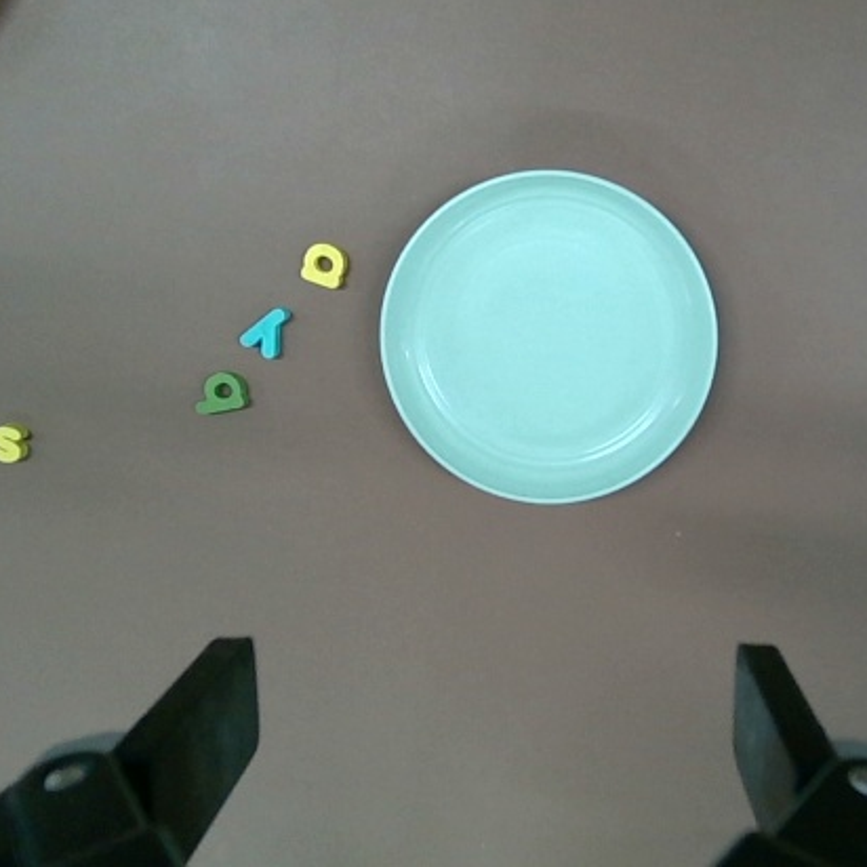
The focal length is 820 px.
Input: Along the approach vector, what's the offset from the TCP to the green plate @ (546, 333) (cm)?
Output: 34.1 cm more.
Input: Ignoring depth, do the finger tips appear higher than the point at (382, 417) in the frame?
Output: No.
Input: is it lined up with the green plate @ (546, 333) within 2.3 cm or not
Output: no
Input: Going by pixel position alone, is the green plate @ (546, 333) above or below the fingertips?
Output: The green plate @ (546, 333) appears above the fingertips in the photo.
